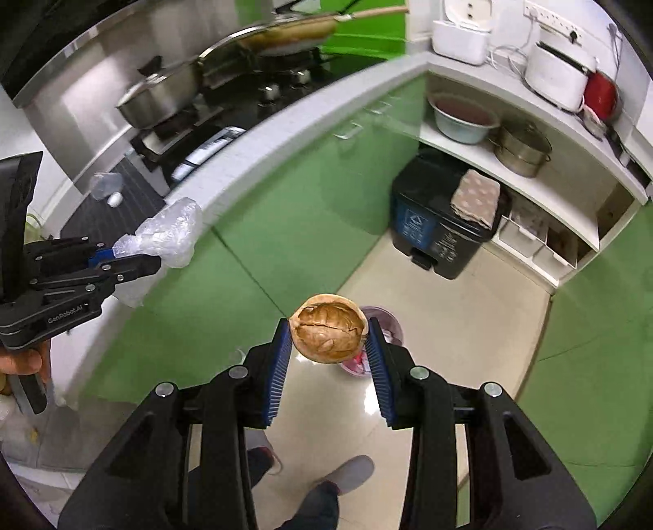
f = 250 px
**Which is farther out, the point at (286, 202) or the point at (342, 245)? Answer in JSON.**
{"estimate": "point at (342, 245)"}

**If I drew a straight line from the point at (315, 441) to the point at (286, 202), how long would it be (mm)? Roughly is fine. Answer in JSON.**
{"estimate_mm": 841}

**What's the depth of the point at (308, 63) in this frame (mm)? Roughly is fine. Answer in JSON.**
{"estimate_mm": 561}

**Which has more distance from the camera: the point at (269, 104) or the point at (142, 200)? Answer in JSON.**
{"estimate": "point at (269, 104)"}

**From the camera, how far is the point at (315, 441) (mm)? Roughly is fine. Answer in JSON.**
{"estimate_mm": 774}

